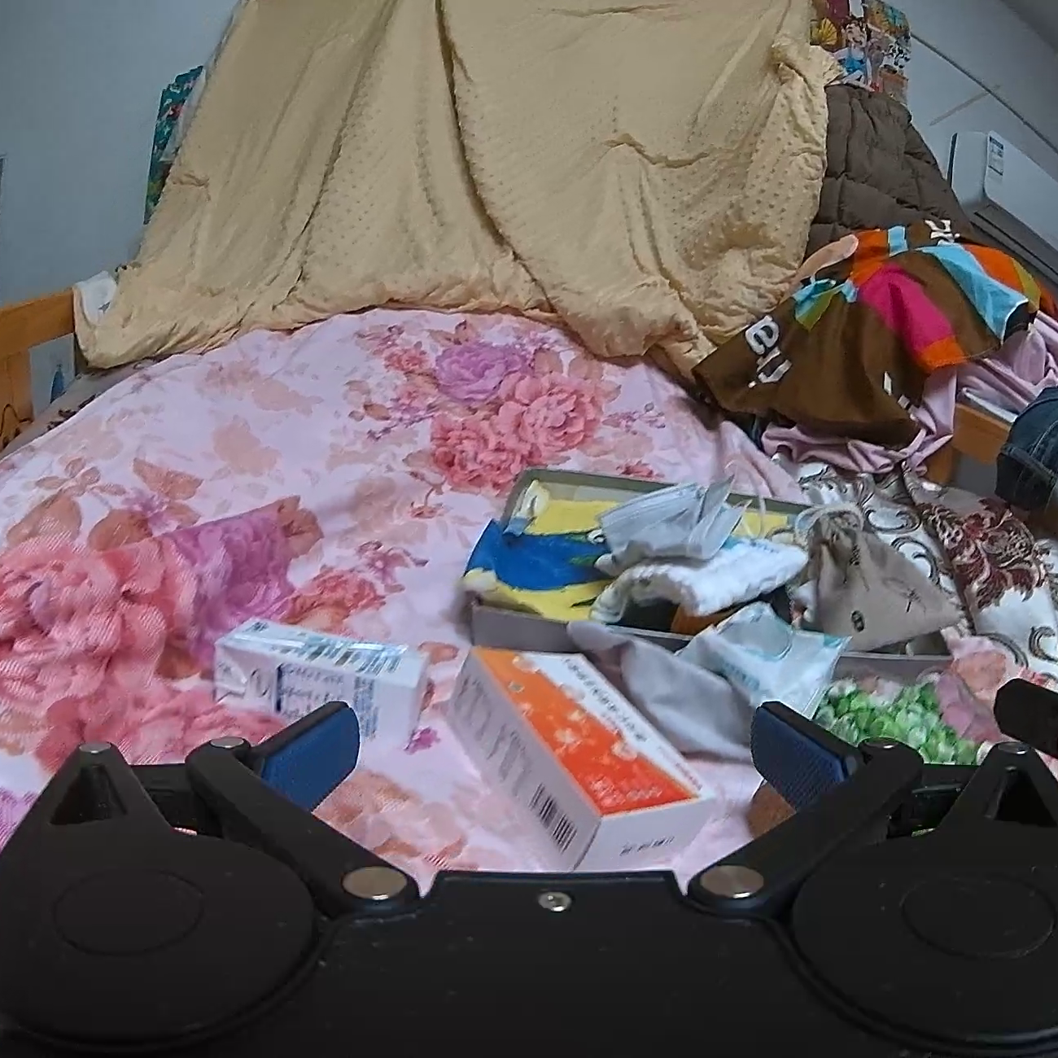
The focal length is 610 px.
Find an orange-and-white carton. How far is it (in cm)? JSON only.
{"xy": [589, 766], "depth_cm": 25.0}
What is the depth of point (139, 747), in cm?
21.1
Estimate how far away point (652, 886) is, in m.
0.060
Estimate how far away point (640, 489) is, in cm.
60.0
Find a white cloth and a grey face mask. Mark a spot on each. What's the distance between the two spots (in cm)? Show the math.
White cloth: at (719, 574), depth ≈ 37.6 cm
Grey face mask: at (671, 521), depth ≈ 42.4 cm
Offset in the image plane ≈ 4.3 cm
Depth offset = 42.4 - 37.6 = 4.8 cm
Total distance = √(offset in the image plane² + depth offset²) = √(4.3² + 4.8²) = 6.4 cm
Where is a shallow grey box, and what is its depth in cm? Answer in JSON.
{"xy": [514, 627], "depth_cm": 38.7}
